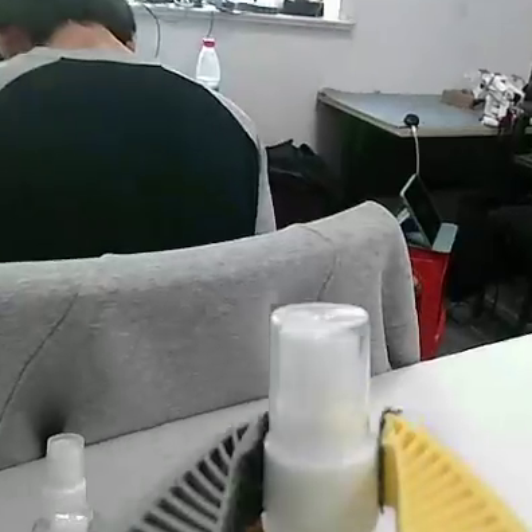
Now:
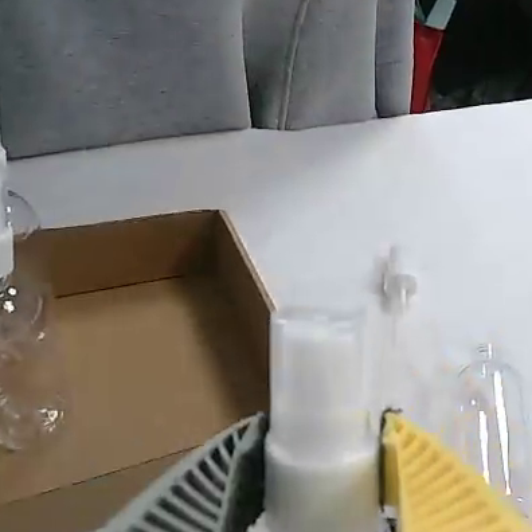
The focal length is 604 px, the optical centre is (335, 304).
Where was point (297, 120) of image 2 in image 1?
hidden
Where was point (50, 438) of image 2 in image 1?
out of view
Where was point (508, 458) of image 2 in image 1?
out of view
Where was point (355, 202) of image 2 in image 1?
hidden
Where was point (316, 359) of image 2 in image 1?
moved
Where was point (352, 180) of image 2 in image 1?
hidden
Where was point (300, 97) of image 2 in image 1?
hidden
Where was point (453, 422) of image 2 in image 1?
out of view
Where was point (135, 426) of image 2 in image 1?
out of view
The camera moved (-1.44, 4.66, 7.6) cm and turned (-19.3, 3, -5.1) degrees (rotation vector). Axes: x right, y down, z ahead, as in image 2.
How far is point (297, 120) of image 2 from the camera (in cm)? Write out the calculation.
Match in image 1: hidden, so can't triangulate
Estimated depth: about 54.0 cm
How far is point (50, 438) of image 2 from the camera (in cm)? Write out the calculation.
Match in image 1: out of view, so can't triangulate
Estimated depth: about 30.6 cm
